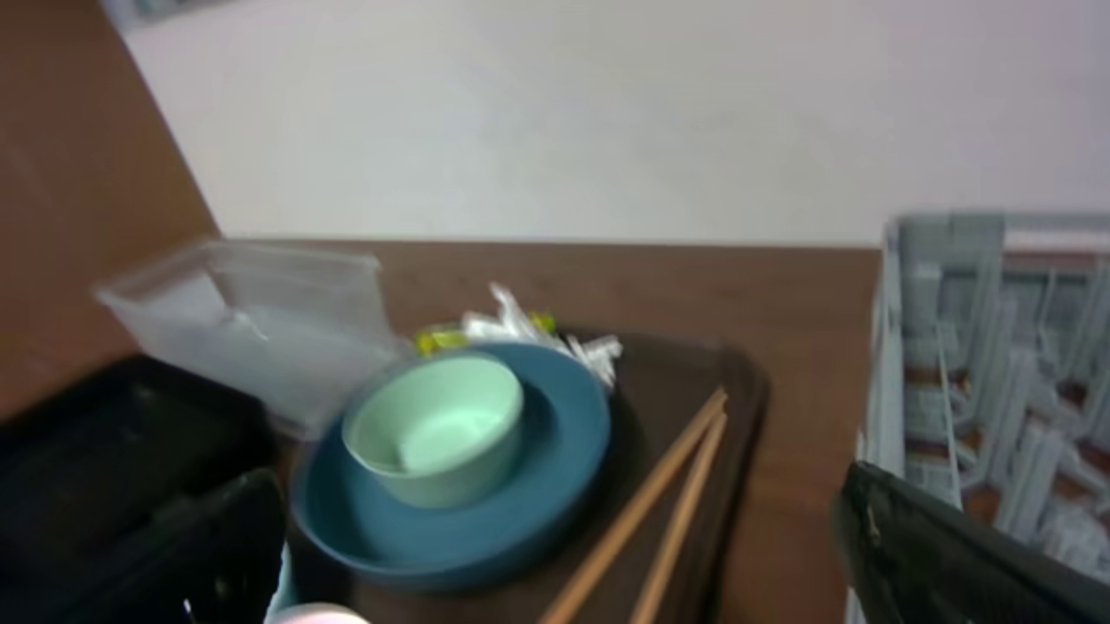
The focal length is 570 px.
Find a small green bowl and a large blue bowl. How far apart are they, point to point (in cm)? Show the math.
Small green bowl: at (434, 427), depth ≈ 42.8 cm
Large blue bowl: at (418, 548), depth ≈ 34.2 cm
Difference across the image ≈ 5.7 cm
Depth difference = 42.8 - 34.2 = 8.6 cm
Distance = sqrt(difference across the image^2 + depth difference^2) = sqrt(5.7^2 + 8.6^2) = 10.3 cm
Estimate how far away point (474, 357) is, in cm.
42.5
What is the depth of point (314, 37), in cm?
70.7
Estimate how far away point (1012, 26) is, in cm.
43.6
